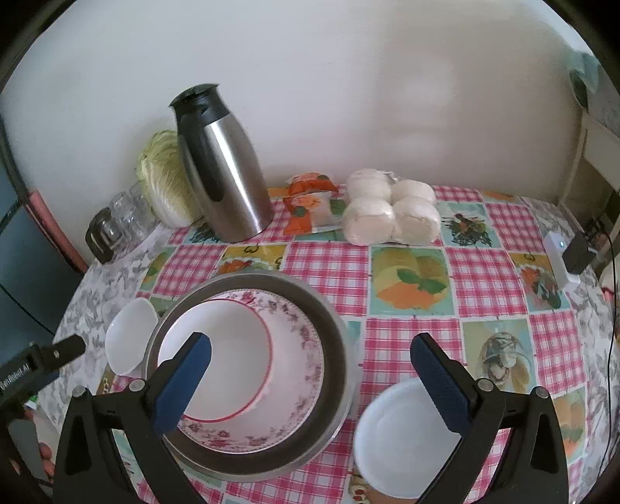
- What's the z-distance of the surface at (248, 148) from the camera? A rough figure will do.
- approximately 0.34 meters
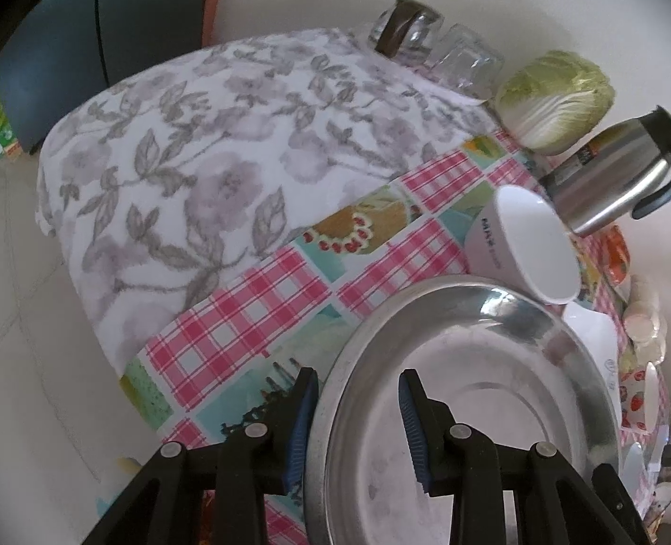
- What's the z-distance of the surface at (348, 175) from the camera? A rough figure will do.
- approximately 0.24 meters
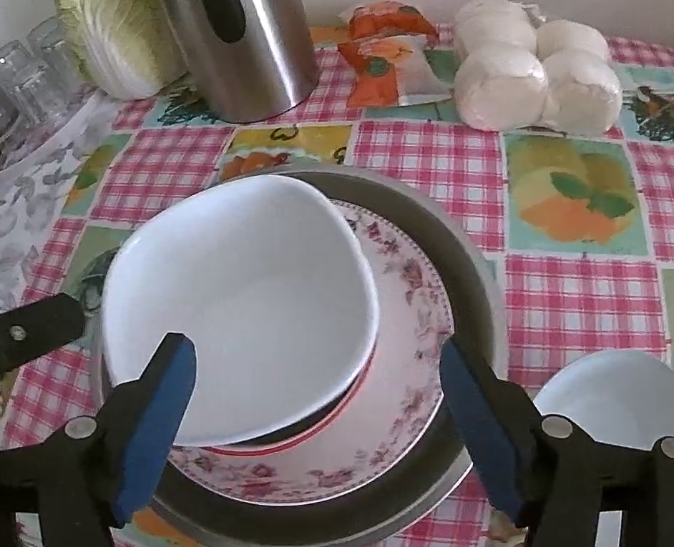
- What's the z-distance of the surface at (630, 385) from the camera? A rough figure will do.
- approximately 0.20 meters
